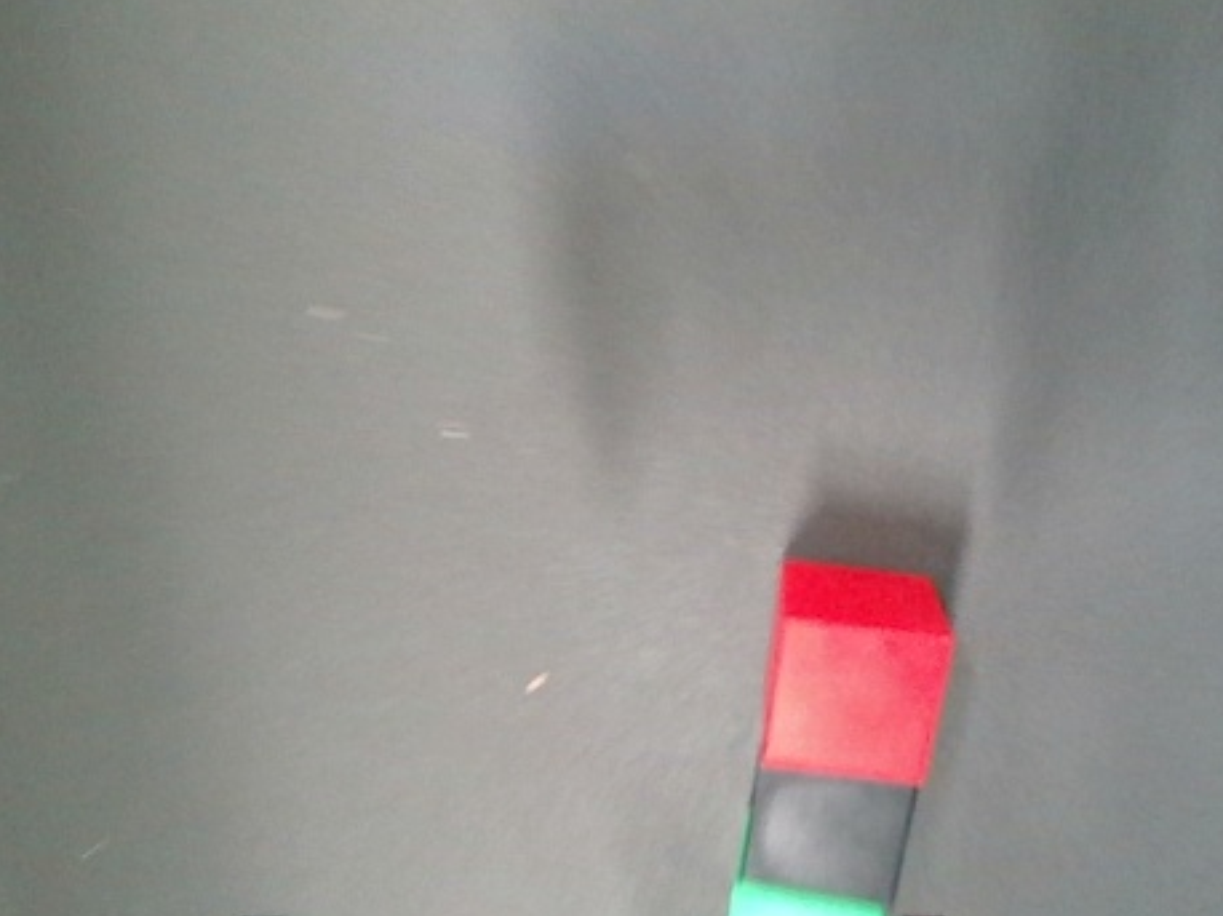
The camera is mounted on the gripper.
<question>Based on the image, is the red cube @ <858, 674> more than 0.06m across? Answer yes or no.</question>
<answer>no</answer>
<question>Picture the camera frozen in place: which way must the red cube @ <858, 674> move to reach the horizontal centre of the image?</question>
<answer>left</answer>
